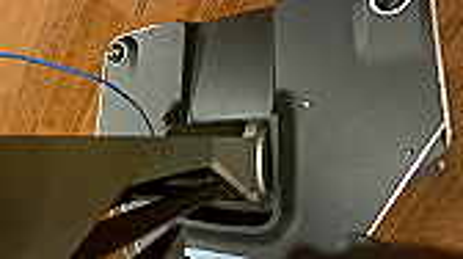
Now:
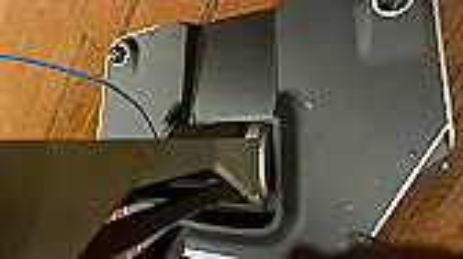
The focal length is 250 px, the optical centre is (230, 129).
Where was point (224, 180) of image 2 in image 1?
[221, 177]
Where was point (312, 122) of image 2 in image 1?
[310, 120]
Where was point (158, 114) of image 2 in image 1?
[156, 112]
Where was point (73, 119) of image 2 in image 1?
[70, 118]
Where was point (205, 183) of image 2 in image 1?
[202, 180]
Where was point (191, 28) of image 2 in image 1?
[189, 28]
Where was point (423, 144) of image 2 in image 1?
[420, 141]
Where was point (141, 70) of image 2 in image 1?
[139, 69]
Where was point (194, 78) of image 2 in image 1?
[193, 77]
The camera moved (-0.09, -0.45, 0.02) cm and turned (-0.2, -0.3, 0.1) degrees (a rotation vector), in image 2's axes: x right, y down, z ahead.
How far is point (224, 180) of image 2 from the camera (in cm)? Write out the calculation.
Match in image 1: (221, 177)
Lens distortion: small
Corrected for the turn = (221, 177) rotated by (0.2, 0.3, -0.1) degrees = (222, 176)
Disparity in y = 176 - 180 = -4 px, too small to triangulate
Depth ≈ 28.0 cm
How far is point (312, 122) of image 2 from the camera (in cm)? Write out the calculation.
Match in image 1: (310, 120)
Lens distortion: small
Corrected for the turn = (310, 120) rotated by (0.2, 0.3, -0.1) degrees = (311, 119)
Disparity in y = 119 - 122 = -3 px, too small to triangulate
Depth ≈ 38.2 cm
